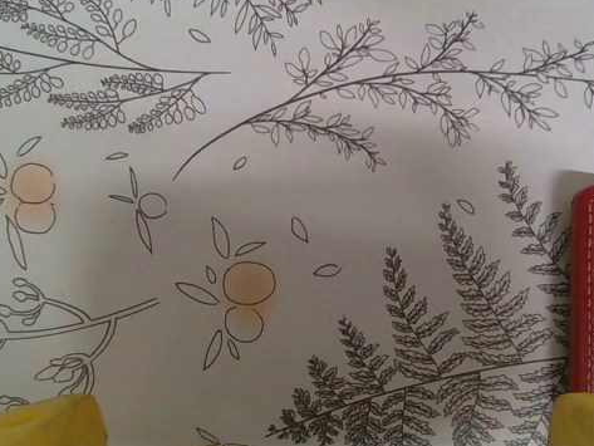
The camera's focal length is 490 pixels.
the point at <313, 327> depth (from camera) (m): 0.12
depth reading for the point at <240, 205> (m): 0.12
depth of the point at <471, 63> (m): 0.12
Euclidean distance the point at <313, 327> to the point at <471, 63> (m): 0.08
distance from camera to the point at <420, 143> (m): 0.12
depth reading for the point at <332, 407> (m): 0.12
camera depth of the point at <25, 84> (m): 0.13
